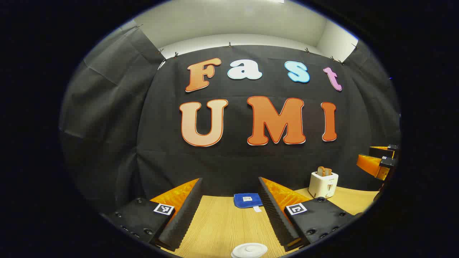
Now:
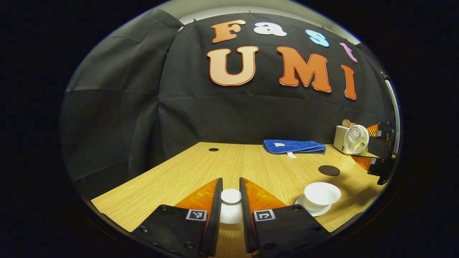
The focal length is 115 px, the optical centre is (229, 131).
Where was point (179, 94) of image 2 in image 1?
[154, 148]
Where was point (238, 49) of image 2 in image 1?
[208, 103]
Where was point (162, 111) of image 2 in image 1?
[141, 162]
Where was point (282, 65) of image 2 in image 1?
[251, 122]
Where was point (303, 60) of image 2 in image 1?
[275, 110]
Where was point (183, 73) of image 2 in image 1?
[158, 126]
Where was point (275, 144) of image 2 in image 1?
[243, 198]
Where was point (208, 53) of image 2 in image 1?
[181, 107]
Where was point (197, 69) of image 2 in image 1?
[170, 124]
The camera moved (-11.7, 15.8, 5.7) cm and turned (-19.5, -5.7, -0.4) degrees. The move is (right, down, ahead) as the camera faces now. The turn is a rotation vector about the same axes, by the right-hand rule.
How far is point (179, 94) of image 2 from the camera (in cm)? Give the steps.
In image 1: (154, 148)
Lens distortion: too large to triangulate
Depth: about 62.9 cm
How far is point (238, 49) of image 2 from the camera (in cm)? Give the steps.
In image 1: (208, 103)
Lens distortion: too large to triangulate
Depth: about 53.7 cm
